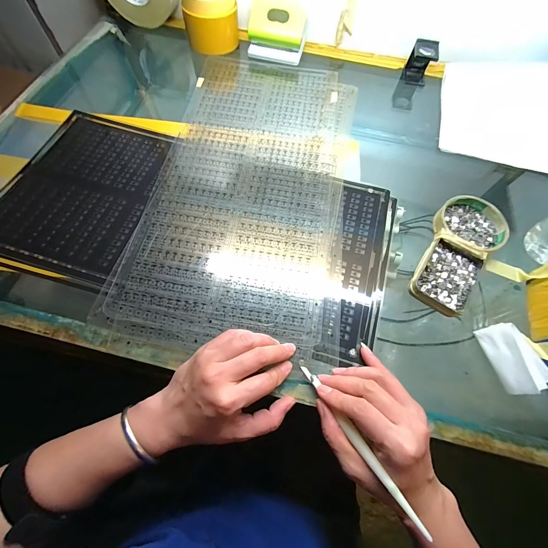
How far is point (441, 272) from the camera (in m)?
0.314
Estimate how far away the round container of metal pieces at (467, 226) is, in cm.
35.1
